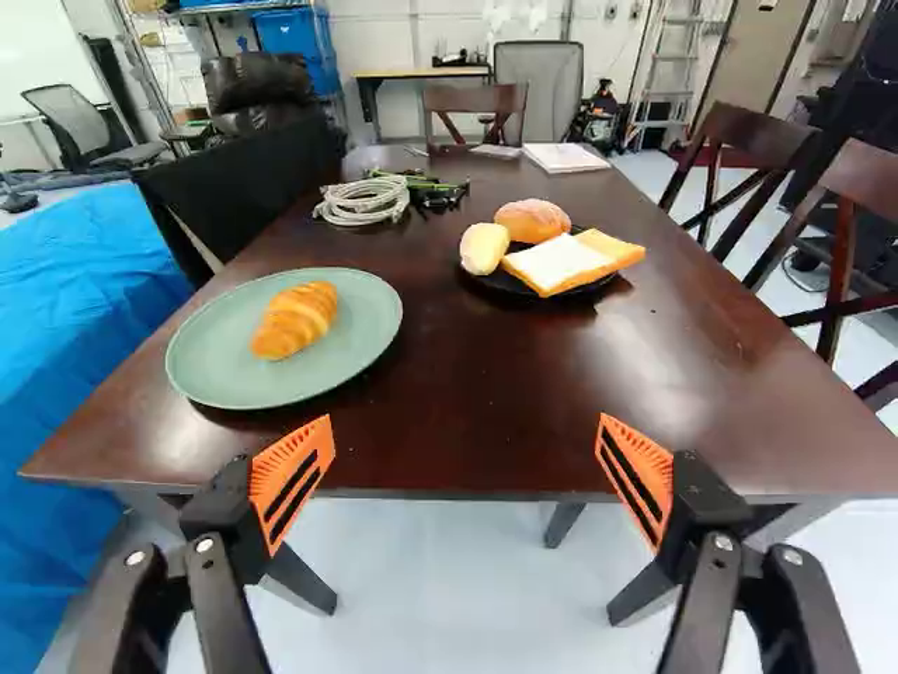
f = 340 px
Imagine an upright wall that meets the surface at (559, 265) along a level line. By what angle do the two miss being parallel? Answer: 80°.
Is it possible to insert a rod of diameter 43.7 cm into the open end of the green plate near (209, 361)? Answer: No.
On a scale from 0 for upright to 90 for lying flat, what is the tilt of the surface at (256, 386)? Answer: 85°.
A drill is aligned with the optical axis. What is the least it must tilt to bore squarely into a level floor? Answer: 50°.
